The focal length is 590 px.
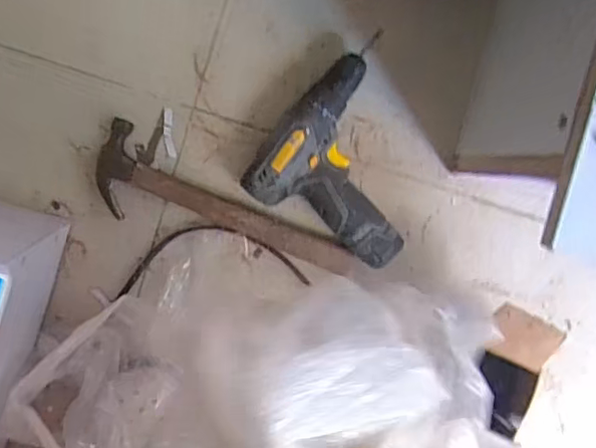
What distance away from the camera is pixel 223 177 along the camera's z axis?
68.1cm

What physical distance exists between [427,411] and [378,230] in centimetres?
28.5

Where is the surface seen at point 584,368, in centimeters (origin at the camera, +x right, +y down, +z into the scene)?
(35.4, 17.8, 73.1)

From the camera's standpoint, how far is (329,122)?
2.102ft

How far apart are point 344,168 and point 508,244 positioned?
8.62 inches

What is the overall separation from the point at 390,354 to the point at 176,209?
40.4cm

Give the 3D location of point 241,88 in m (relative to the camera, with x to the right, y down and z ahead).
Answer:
(-0.065, -0.154, 0.674)

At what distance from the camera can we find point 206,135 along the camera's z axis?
67.9cm

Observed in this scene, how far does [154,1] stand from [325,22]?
0.20m

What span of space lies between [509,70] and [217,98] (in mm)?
335

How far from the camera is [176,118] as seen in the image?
0.68m

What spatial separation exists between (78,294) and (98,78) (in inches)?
9.87

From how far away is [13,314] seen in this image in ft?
2.12

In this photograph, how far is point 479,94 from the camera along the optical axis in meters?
0.70

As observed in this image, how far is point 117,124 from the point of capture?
2.177 ft

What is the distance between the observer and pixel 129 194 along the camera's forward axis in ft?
2.22

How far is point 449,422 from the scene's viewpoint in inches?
15.80

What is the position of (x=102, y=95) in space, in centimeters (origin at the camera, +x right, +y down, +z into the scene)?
(-22.4, -14.7, 67.9)
